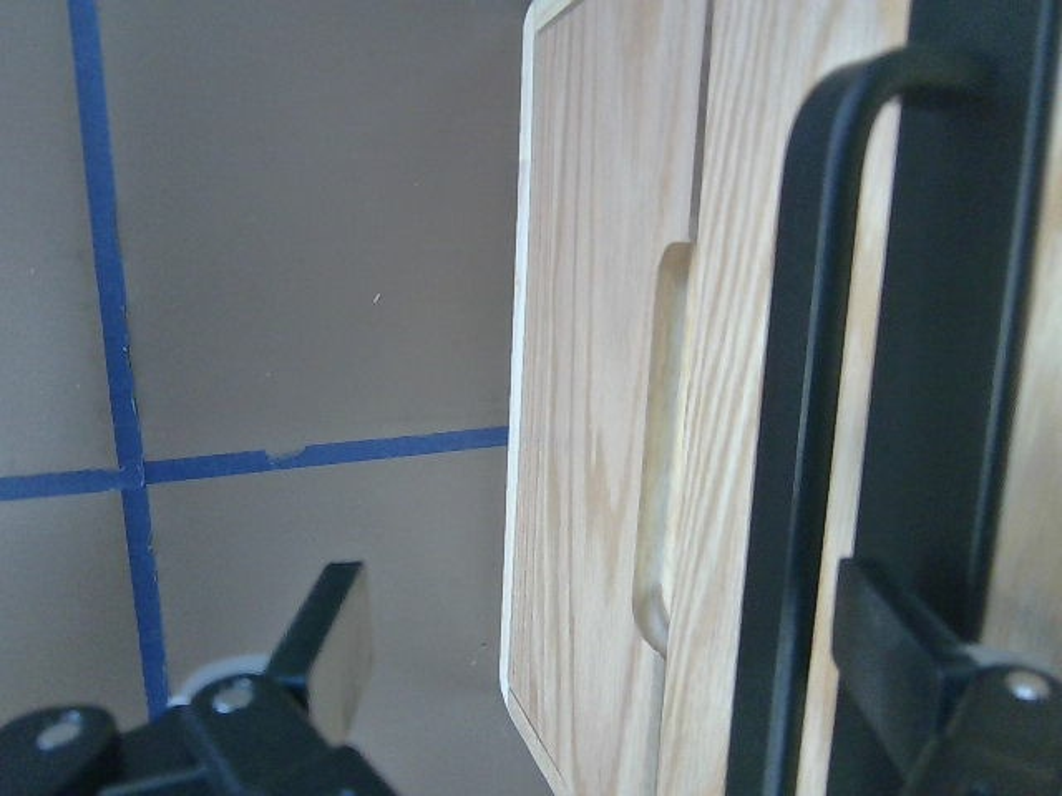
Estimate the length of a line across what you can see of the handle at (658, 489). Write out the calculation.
Actual span ≈ 12.3 cm
Endpoints: (648, 643), (676, 243)
Span in pixels = sqrt((676 - 648)^2 + (643 - 243)^2) = 401 px
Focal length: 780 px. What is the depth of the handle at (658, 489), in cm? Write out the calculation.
Depth = focal length * actual span / span in pixels = 780 * 12.3 / 401 = 23.9 cm
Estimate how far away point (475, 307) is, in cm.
36.3
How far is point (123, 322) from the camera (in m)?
0.315
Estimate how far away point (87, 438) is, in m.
0.318
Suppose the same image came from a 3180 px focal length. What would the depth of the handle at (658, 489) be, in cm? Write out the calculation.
Depth = focal length * actual span / span in pixels = 3180 * 12.3 / 401 = 97.5 cm
